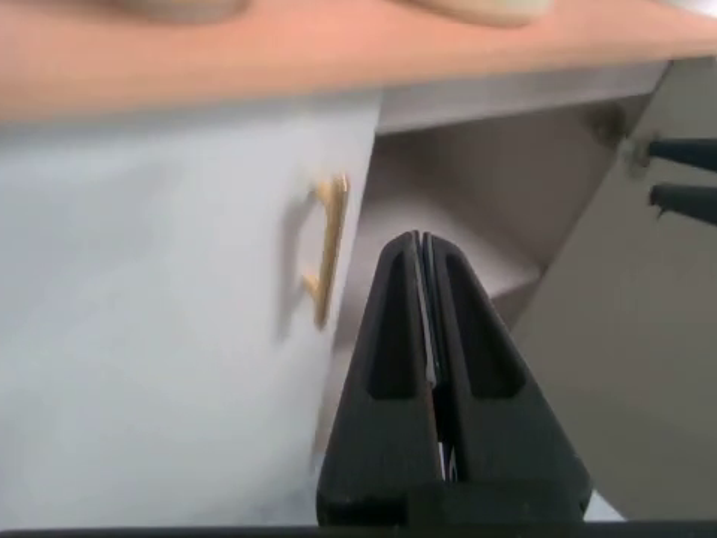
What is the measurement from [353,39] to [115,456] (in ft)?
1.281

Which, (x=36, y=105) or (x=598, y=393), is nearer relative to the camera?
(x=36, y=105)

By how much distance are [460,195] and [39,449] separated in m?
0.640

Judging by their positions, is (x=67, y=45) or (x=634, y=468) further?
(x=634, y=468)

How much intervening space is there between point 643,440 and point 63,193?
767 mm

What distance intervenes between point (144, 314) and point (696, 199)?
0.347 metres

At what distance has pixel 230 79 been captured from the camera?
0.239 meters

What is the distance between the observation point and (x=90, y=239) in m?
0.268

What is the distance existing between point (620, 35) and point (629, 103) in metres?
0.177

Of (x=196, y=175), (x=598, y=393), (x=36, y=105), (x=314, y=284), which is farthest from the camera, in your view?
(x=598, y=393)

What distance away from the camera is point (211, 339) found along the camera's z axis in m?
0.388

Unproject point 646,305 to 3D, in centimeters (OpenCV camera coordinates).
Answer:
(37.4, 4.7, 60.6)

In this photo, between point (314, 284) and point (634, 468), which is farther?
point (634, 468)

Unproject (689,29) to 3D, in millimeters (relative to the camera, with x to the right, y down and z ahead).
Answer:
(316, -229, 444)

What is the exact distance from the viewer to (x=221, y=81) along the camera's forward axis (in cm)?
23.7

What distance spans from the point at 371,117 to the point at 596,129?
398mm

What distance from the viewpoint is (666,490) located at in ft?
2.252

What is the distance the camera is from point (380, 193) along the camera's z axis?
0.756m

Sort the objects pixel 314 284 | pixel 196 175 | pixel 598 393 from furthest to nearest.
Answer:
pixel 598 393 → pixel 314 284 → pixel 196 175

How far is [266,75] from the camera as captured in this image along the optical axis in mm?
247

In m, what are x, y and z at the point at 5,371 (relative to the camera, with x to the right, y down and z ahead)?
(-0.211, 0.061, 0.299)

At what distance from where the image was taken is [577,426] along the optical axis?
2.526ft

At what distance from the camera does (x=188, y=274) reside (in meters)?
0.324
